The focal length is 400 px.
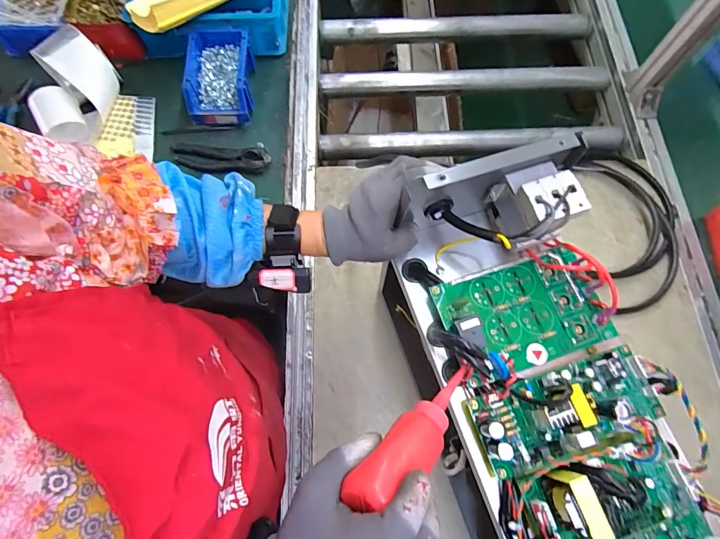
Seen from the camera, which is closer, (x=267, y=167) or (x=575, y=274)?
(x=575, y=274)

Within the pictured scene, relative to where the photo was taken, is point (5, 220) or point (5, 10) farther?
point (5, 10)

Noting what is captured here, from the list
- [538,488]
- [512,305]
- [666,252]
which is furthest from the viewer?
[666,252]

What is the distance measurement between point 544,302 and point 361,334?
28.7 cm

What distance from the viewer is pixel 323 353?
60.8 cm

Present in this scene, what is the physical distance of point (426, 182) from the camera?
0.353 metres

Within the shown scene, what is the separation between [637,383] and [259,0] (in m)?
0.839

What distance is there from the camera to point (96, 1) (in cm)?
74.0

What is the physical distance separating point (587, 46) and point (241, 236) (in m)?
0.915

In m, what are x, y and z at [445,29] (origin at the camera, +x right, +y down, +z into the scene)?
(0.186, -0.523, 0.865)

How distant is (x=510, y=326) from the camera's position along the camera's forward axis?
0.410 metres

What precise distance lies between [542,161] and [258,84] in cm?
56.9

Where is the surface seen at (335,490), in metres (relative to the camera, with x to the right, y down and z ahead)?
(-0.017, 0.155, 0.278)

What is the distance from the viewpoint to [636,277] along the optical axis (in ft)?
2.119

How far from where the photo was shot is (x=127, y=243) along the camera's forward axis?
1.058ft

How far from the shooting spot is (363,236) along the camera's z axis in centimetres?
40.8

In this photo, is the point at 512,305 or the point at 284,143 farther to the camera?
the point at 284,143

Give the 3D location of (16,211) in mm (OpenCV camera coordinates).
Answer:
(-178, -30, 206)

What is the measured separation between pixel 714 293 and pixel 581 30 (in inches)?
23.87

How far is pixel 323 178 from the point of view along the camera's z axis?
0.709 m

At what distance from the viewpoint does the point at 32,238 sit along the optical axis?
0.728ft

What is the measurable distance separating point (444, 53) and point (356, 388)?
41.30 inches

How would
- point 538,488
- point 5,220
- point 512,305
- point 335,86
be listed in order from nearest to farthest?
point 5,220 → point 538,488 → point 512,305 → point 335,86
